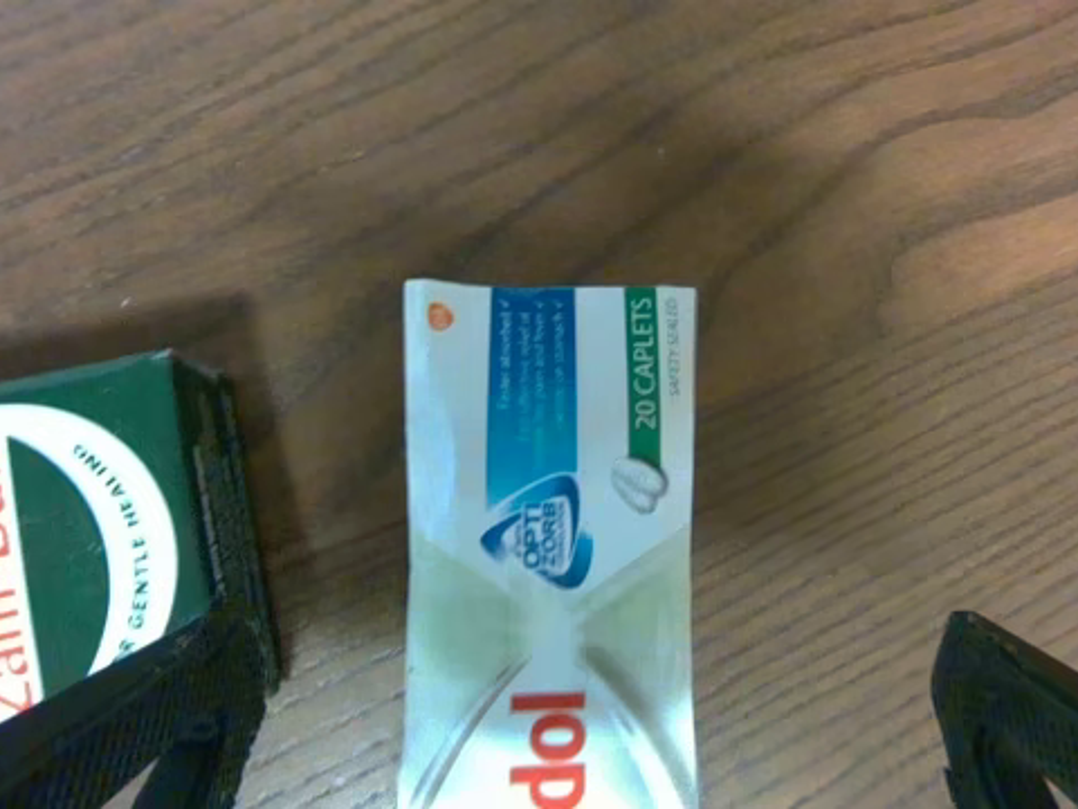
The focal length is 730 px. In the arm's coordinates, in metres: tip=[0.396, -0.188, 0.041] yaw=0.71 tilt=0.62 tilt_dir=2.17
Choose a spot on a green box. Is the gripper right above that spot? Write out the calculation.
Green box: pixel (41, 560)
Where the gripper would land: (587, 647)
Gap right in the picture ≈ -0.088 m
Gap up in the picture ≈ 0.013 m
Picture right, in the arm's axes = (cos(yaw), sin(yaw)) = (cos(0.71), sin(0.71)) = (0.758, 0.652)
Picture up, in the arm's axes = (-sin(yaw), cos(yaw)) = (-0.652, 0.758)
Move = gap right · picture right + gap up · picture up = -0.088 · (0.758, 0.652) + 0.013 · (-0.652, 0.758) = (-0.075, -0.048) m
New position = tip + move = (0.396, -0.188) + (-0.075, -0.048) = (0.321, -0.236) m
Length of the move = √((-0.075)² + (-0.048)²) = 0.089 m
Lined up (within 0.02 m)? 0.089 ≥ 0.02, so no
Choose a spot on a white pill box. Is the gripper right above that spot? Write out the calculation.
White pill box: pixel (549, 495)
Where the gripper would land: (587, 647)
Gap right in the picture ≈ -0.007 m
Gap up in the picture ≈ 0.024 m
Picture right, in the arm's axes = (cos(yaw), sin(yaw)) = (cos(0.71), sin(0.71)) = (0.758, 0.652)
Picture up, in the arm's axes = (-sin(yaw), cos(yaw)) = (-0.652, 0.758)
Move = gap right · picture right + gap up · picture up = -0.007 · (0.758, 0.652) + 0.024 · (-0.652, 0.758) = (-0.021, 0.014) m
New position = tip + move = (0.396, -0.188) + (-0.021, 0.014) = (0.375, -0.174) m
Length of the move = √((-0.021)² + 0.014²) = 0.025 m
Lined up (within 0.02 m)? 0.025 ≥ 0.02, so no
